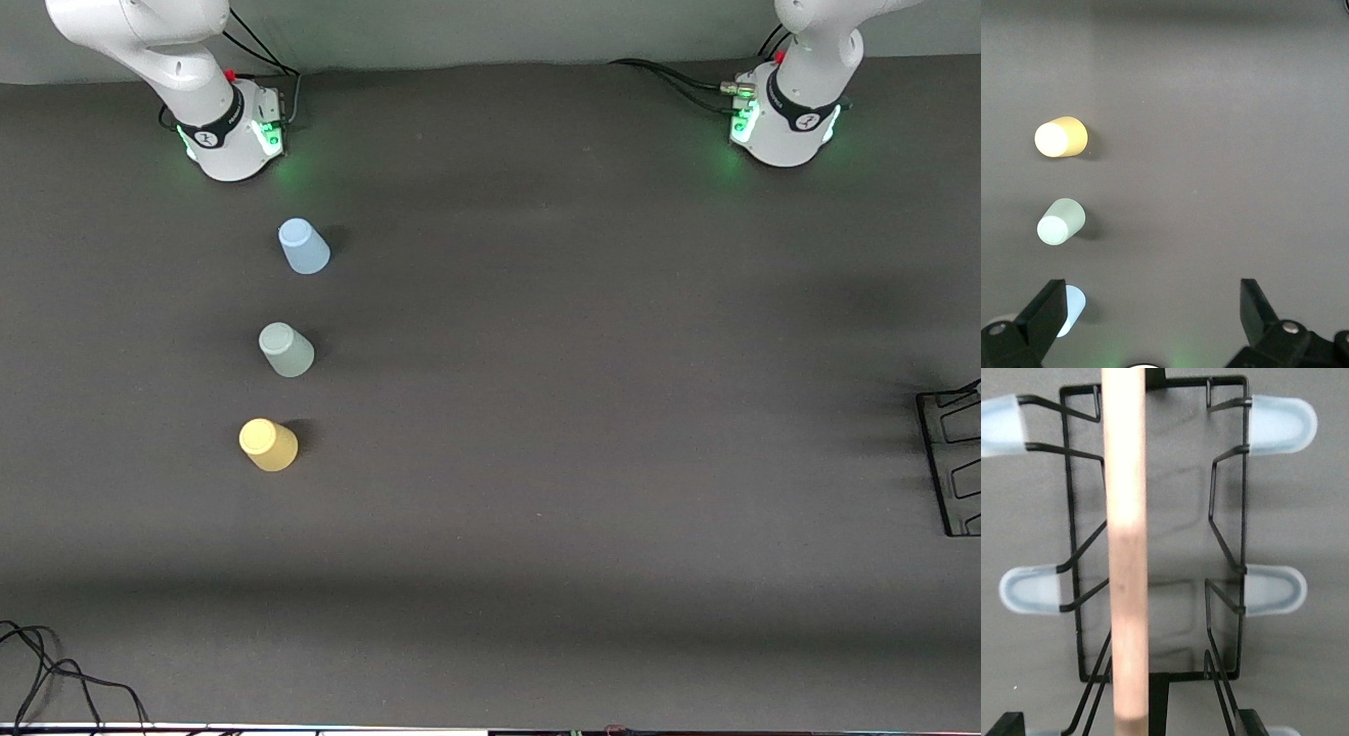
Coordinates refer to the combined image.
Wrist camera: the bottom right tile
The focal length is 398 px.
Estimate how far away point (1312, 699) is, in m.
0.333
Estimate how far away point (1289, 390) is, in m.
0.277
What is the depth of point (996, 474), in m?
0.300
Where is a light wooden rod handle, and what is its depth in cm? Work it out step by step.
Pixel: (1126, 586)
Opposite edges: (1110, 586), (1147, 585)
Span in the image = sqrt((1147 - 1110)^2 + (586 - 585)^2) = 37 px
Real span ≈ 1.3 cm
Depth = focal length * real span / span in the image = 398 * 1.3 / 37 = 14.0 cm
